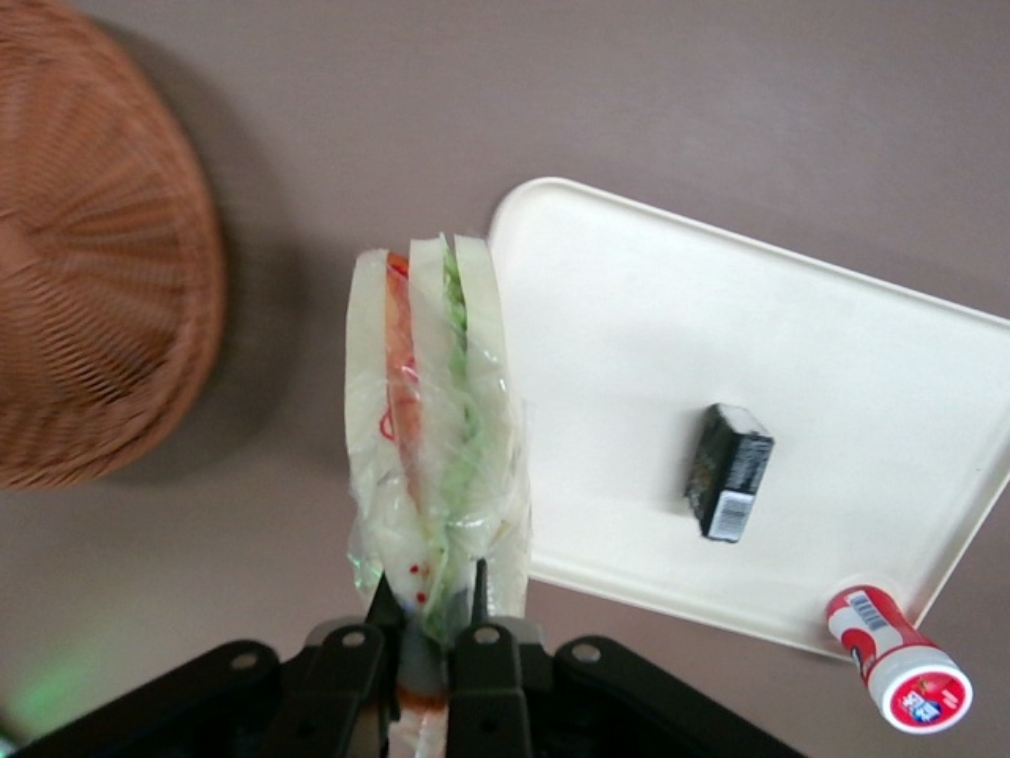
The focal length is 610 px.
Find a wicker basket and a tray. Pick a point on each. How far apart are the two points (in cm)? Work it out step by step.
Wicker basket: pixel (79, 285), depth ≈ 38.5 cm
Tray: pixel (632, 363), depth ≈ 40.5 cm
Offset across the image ≈ 35.7 cm
Depth offset = 40.5 - 38.5 = 2.0 cm
Distance = sqrt(offset across the image^2 + depth offset^2) = sqrt(35.7^2 + 2.0^2) = 35.8 cm
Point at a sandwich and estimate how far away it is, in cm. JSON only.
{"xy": [434, 428], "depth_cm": 14.4}
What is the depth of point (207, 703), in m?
0.096
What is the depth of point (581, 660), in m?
0.107
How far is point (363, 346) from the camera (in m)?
0.154
